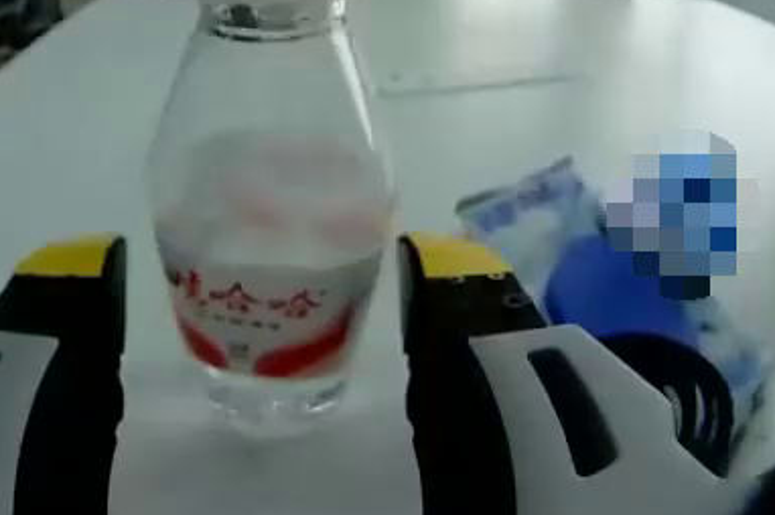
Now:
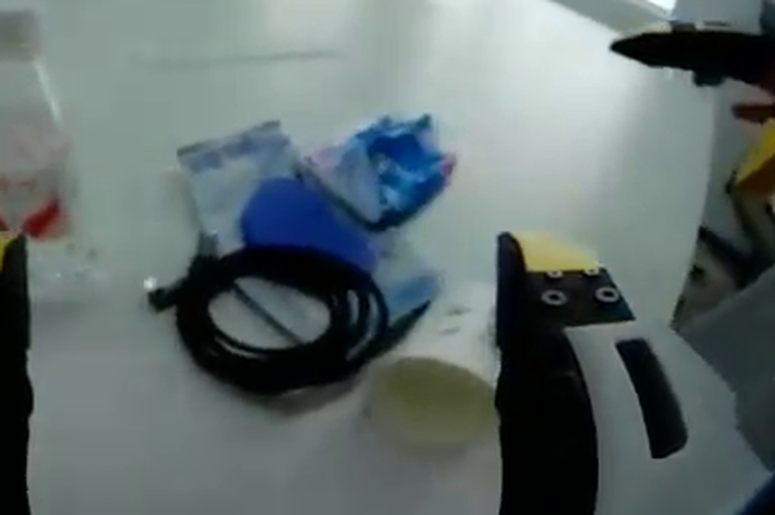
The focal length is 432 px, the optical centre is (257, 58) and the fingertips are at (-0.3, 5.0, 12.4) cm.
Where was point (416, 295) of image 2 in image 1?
[746, 376]
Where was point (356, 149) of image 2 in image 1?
[671, 195]
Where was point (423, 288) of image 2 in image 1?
[749, 368]
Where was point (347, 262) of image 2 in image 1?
[683, 345]
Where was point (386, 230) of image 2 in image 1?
[704, 296]
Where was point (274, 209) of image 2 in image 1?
[585, 279]
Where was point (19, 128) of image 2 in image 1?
[248, 173]
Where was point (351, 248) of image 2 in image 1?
[674, 323]
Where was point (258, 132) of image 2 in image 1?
[552, 174]
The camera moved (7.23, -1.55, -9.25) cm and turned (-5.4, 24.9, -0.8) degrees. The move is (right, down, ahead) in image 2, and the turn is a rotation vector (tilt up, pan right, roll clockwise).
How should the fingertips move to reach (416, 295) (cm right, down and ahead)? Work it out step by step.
Same point in image 1: (746, 376)
Lens distortion: too large to triangulate
Estimated depth: about 23.4 cm
Right of the camera: about 10.3 cm
Down from the camera: about 15.3 cm
Offset = (right, down, depth) - fingertips = (10.3, 15.3, 23.4) - (-0.3, 5.0, 12.4) = (10.6, 10.3, 11.0) cm
Would closing now pinch that exact spot? no
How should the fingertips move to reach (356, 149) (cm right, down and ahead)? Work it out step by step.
Same point in image 1: (671, 195)
Lens distortion: too large to triangulate
Estimated depth: about 31.4 cm
Right of the camera: about 7.4 cm
Down from the camera: about 6.9 cm
Offset = (right, down, depth) - fingertips = (7.4, 6.9, 31.4) - (-0.3, 5.0, 12.4) = (7.7, 1.9, 19.0) cm
Would closing now pinch that exact spot? no
